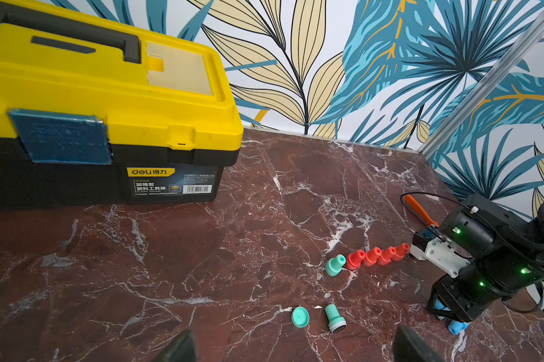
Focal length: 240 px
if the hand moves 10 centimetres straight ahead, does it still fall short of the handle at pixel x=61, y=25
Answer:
Yes
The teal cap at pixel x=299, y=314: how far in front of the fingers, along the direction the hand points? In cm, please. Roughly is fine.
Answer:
19 centimetres ahead.
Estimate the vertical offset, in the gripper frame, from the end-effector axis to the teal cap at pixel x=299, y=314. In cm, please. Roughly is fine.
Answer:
You'd move 22 centimetres down.
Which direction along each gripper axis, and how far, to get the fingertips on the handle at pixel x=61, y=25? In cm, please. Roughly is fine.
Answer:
You'd move 26 centimetres to the left, 13 centimetres up and 25 centimetres forward.
